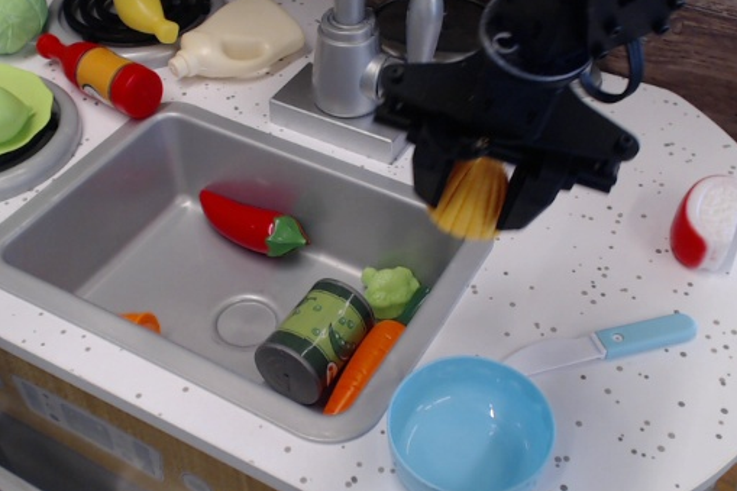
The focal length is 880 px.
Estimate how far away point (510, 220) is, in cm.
38.3
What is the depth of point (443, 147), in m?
0.351
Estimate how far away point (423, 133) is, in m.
0.349
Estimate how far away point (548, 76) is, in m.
0.291
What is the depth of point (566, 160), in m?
0.348
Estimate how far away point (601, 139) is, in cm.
33.7
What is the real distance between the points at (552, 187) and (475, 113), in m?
0.047
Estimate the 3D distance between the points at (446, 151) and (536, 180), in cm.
3.7
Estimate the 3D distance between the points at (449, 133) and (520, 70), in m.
0.066
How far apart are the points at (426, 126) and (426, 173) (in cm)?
2.4
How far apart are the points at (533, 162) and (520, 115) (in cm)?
3.4
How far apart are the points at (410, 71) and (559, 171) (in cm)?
7.1
